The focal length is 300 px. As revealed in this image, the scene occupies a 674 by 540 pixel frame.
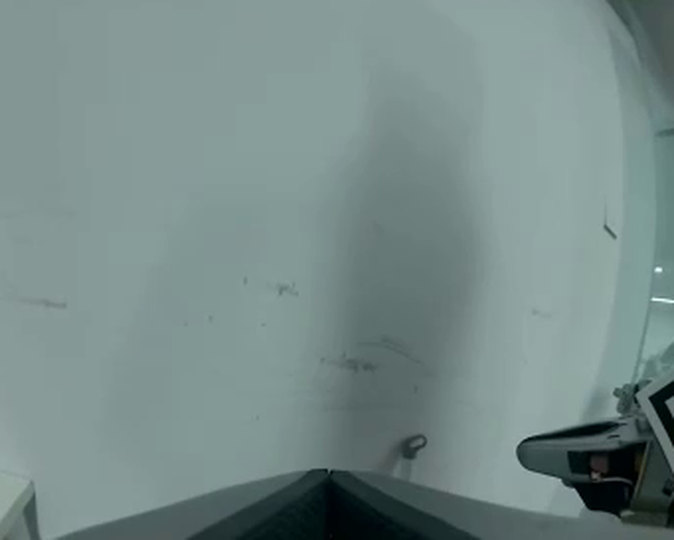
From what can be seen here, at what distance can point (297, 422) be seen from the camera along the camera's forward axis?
36.5 cm

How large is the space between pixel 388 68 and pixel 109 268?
47.0cm

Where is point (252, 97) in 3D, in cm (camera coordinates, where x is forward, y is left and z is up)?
(35.9, 10.5, 22.2)

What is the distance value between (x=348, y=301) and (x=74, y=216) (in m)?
0.357

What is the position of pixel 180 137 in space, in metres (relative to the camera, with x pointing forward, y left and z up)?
(0.330, 0.183, 0.164)

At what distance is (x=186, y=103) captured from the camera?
0.332m

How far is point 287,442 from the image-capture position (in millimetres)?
359

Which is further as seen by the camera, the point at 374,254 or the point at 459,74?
the point at 459,74

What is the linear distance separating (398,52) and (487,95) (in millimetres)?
187

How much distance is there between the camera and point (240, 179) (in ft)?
1.156

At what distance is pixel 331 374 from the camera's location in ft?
1.258

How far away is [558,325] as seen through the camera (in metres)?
0.563

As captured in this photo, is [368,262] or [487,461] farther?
[487,461]

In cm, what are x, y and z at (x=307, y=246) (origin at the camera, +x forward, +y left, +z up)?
(37.8, 3.7, 3.0)

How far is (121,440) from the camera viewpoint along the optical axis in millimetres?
286

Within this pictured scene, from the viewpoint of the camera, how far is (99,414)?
0.280 m

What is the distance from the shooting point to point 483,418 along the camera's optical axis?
48.2 cm

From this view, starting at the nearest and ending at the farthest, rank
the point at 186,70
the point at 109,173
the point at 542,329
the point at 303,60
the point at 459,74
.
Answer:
the point at 109,173 → the point at 186,70 → the point at 303,60 → the point at 459,74 → the point at 542,329

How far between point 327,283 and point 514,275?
1.183ft

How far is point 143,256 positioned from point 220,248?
91mm

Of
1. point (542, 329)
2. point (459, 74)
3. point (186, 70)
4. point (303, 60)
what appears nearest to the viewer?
point (186, 70)

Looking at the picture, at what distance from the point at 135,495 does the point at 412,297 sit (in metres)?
0.485
